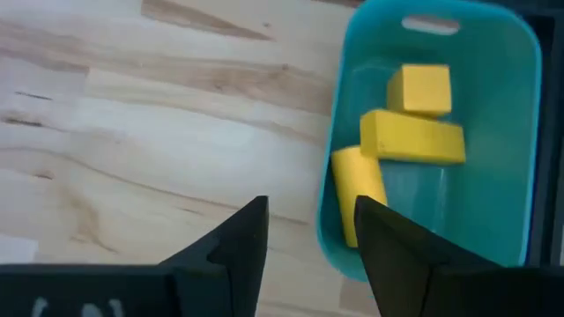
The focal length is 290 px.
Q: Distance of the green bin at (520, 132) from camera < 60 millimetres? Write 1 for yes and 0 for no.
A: 0
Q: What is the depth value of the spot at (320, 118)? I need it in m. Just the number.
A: 0.210
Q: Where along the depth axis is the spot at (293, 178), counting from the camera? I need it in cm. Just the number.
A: 20.5
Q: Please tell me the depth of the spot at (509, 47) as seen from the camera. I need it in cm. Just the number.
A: 16.2
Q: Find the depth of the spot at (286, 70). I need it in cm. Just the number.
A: 21.4
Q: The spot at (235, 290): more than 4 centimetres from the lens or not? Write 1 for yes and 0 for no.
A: 1
